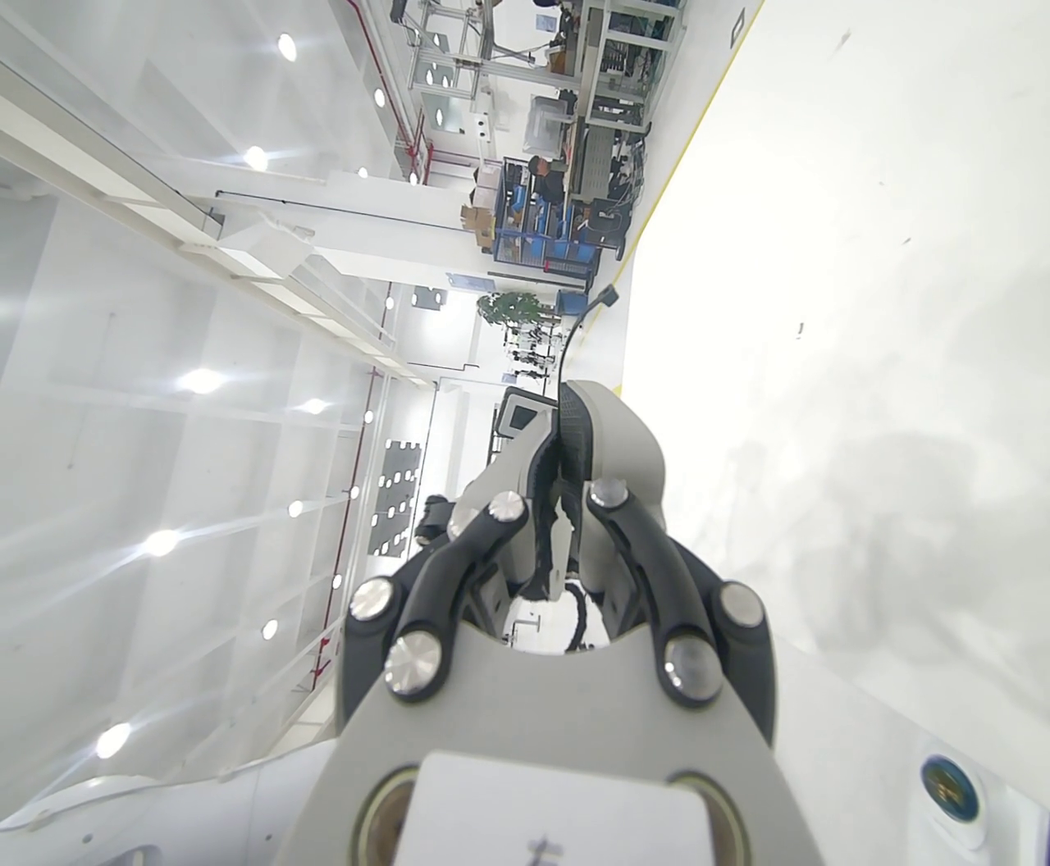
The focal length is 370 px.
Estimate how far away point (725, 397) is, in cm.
34.8
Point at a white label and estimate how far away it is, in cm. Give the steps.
Pixel: (476, 810)
Edge pixels: (409, 809), (705, 809)
Span in the image = 705 - 409 = 296 px
True span ≈ 3.6 cm
Depth = focal length * true span / span in the image = 370 * 3.6 / 296 = 4.5 cm
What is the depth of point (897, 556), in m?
0.175
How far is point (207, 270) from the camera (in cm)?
456.1
